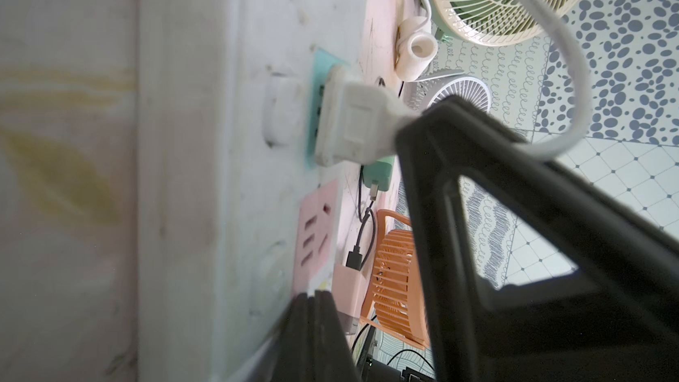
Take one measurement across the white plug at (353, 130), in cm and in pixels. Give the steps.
True size ≈ 2.4 cm
Opposite edges: (336, 163), (377, 86)
Size in the image = sqrt((377 - 336)^2 + (163 - 86)^2) = 87 px
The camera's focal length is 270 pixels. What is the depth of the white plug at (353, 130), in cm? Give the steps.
Depth = focal length * true size / size in the image = 270 * 2.4 / 87 = 7.4 cm
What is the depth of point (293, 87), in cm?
6.8
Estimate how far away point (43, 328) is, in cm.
5.5
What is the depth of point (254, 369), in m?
0.074
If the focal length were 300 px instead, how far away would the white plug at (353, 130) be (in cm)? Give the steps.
Depth = focal length * true size / size in the image = 300 * 2.4 / 87 = 8.3 cm
